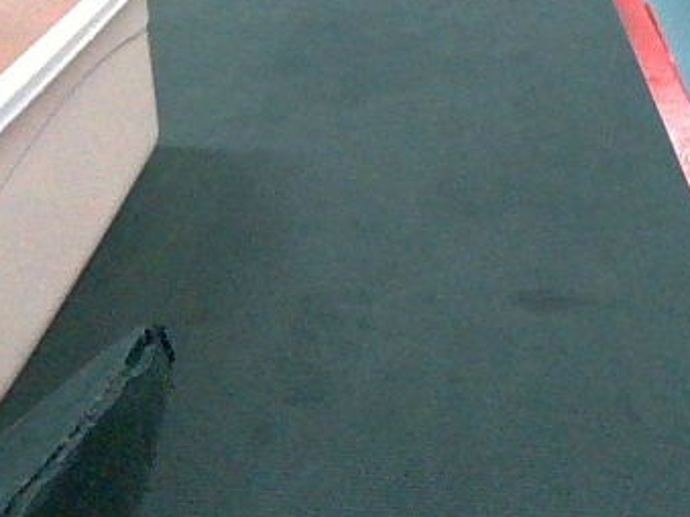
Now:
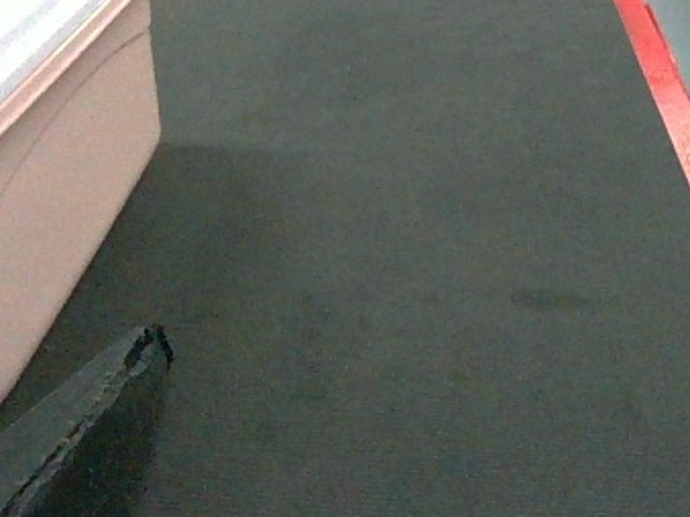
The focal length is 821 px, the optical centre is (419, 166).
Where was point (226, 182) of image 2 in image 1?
[224, 182]
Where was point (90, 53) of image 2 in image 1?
[87, 54]
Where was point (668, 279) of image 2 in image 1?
[667, 280]
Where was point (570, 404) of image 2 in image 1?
[569, 405]
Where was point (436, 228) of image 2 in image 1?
[435, 229]
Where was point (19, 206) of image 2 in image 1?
[15, 207]
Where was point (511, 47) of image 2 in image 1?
[510, 47]
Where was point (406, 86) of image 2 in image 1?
[404, 86]
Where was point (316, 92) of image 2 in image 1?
[314, 92]
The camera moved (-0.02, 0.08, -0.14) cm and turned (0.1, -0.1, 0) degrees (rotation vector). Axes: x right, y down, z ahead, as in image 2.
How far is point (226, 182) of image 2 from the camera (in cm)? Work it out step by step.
Same point in image 1: (224, 182)
Lens distortion: small
Corrected for the turn = (224, 182) rotated by (-0.1, 0.1, 0) degrees = (226, 183)
Disparity in y = 183 - 182 = 1 px, too small to triangulate
Estimated depth ≈ 52.6 cm
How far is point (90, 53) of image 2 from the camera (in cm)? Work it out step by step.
Same point in image 1: (87, 54)
Lens distortion: small
Corrected for the turn = (87, 54) rotated by (-0.1, 0.1, 0) degrees = (89, 56)
Disparity in y = 56 - 53 = 3 px, too small to triangulate
Estimated depth ≈ 39.7 cm
